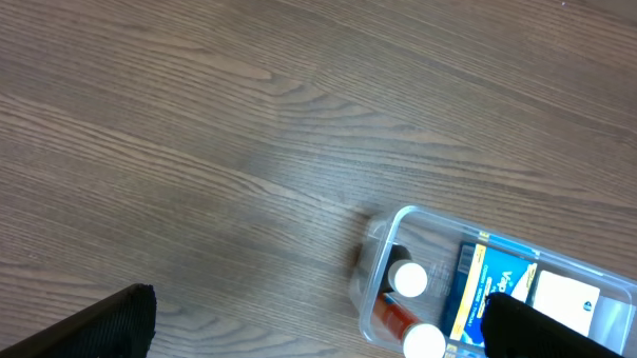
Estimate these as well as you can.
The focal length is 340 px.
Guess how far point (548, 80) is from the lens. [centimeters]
46.2 cm.
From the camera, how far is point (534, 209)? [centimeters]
44.6 cm.
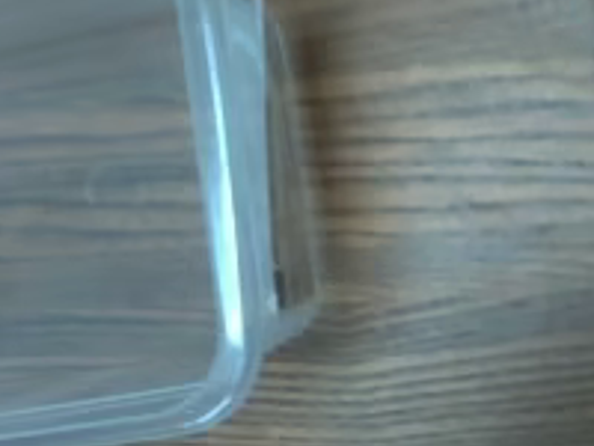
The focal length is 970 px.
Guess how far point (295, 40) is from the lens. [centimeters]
31.5 cm.
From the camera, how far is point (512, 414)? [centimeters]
29.5 cm.
